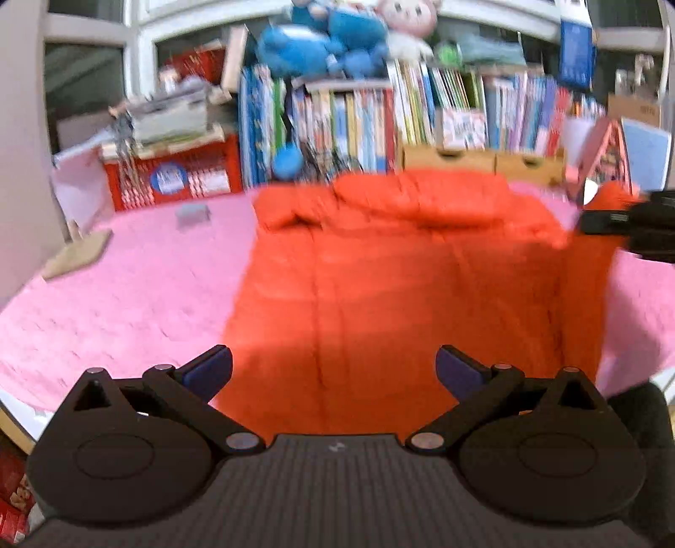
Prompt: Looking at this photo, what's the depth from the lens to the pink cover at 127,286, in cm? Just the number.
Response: 34.6

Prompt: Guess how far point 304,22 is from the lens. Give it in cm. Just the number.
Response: 55.3

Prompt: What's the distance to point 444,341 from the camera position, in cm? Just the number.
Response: 22.2

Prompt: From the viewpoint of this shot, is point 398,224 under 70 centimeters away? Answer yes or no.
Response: yes

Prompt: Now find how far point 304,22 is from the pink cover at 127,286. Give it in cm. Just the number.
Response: 66.0

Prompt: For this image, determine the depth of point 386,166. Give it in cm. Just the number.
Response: 71.4

